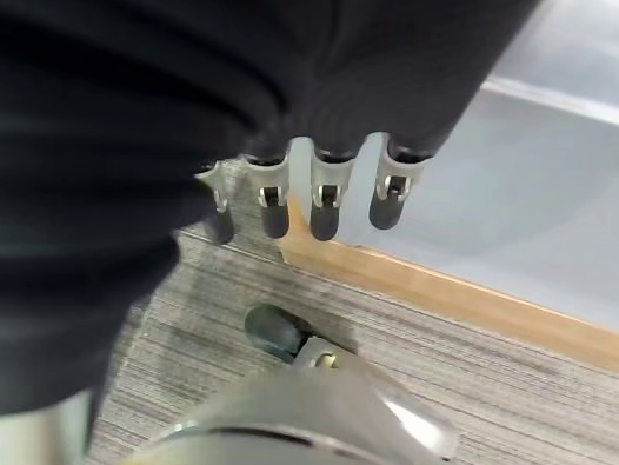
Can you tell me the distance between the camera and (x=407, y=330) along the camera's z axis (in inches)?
22.81

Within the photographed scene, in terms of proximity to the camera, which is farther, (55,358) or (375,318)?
(375,318)

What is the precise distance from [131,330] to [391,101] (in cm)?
58.5

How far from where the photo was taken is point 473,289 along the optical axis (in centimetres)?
41.5

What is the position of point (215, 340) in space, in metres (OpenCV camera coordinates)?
(-0.144, 0.167, 0.554)

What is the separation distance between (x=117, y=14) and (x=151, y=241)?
34 mm

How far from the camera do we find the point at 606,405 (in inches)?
22.37

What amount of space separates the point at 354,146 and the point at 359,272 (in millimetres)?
396

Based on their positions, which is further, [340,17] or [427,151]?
[427,151]

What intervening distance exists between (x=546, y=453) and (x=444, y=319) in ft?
0.75

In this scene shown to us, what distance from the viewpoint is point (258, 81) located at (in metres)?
0.07

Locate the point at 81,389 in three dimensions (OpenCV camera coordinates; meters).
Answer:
(-0.040, 0.027, 0.061)

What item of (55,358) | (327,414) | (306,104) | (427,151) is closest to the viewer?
(55,358)

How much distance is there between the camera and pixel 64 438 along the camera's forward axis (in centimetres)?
6.1

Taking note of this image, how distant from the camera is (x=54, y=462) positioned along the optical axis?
0.199ft

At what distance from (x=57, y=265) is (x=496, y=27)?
0.09 metres

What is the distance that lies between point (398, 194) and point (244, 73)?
124 millimetres

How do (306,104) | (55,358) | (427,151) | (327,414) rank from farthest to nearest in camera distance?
(327,414) > (427,151) > (306,104) > (55,358)

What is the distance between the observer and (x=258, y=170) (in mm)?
159

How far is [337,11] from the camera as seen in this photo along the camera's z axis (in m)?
0.07

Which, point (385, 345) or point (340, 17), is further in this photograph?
point (385, 345)

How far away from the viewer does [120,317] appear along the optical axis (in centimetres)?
6.2

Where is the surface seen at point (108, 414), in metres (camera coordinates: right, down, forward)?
(-0.306, 0.279, 0.530)
